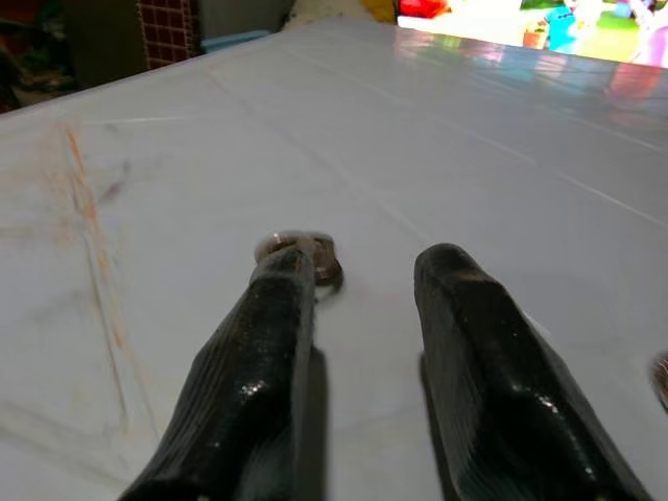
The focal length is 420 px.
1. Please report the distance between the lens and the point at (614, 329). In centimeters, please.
~12.9cm.
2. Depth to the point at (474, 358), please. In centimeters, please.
~6.7cm.
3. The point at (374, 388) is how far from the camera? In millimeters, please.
~105mm.
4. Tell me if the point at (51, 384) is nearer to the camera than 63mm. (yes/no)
No.
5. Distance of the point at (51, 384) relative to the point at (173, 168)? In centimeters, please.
~12.1cm.
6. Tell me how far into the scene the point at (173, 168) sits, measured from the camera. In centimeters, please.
~19.8cm.
